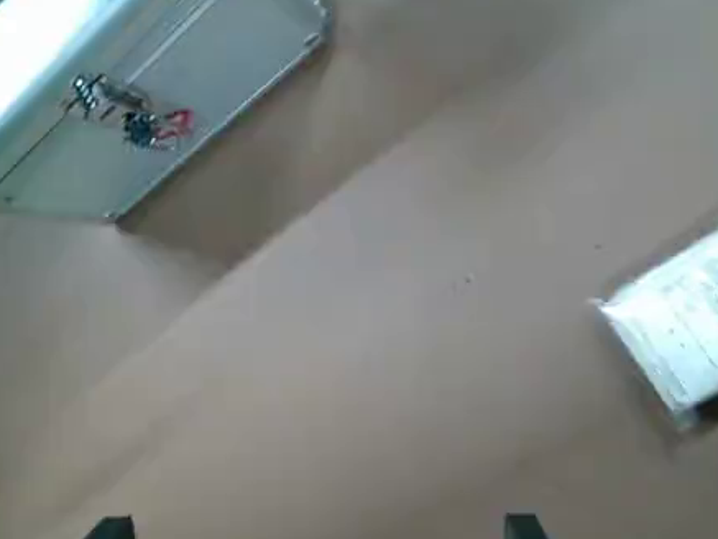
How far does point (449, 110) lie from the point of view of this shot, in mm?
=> Its depth is about 418 millimetres.
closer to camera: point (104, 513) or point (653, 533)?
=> Point (653, 533) is closest.
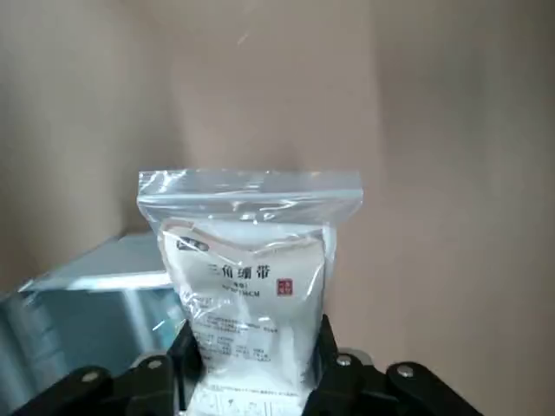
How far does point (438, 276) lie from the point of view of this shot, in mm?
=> Its depth is about 325 millimetres.
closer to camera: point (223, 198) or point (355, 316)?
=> Point (223, 198) is closest.
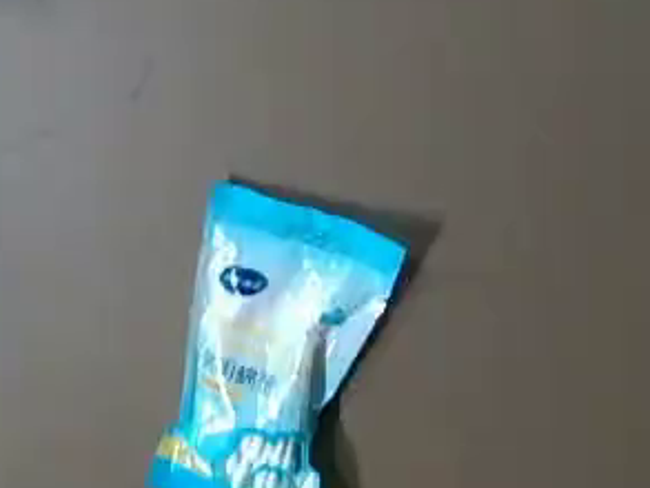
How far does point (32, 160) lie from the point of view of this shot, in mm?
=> Its depth is about 404 millimetres.
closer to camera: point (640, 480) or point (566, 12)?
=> Point (566, 12) is closest.
